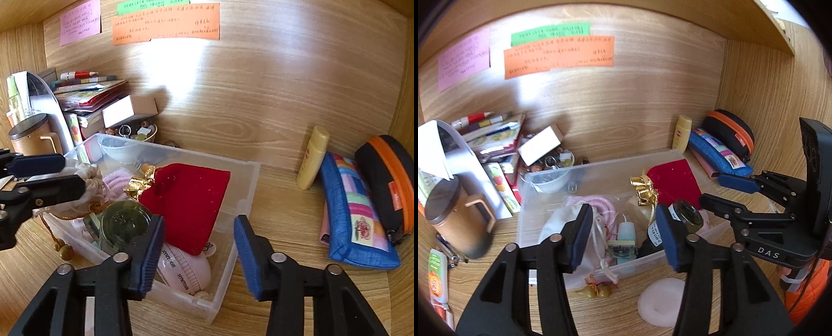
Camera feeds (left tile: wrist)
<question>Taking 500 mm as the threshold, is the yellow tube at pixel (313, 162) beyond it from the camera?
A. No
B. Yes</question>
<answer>A. No</answer>
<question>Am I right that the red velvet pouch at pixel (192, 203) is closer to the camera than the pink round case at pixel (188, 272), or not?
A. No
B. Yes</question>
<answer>A. No</answer>
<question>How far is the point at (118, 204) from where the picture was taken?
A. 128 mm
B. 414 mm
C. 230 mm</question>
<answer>A. 128 mm</answer>
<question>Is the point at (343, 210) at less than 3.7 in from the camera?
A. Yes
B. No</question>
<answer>B. No</answer>
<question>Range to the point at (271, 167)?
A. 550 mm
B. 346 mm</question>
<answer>B. 346 mm</answer>
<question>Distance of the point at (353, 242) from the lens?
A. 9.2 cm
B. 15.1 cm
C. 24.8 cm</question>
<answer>B. 15.1 cm</answer>
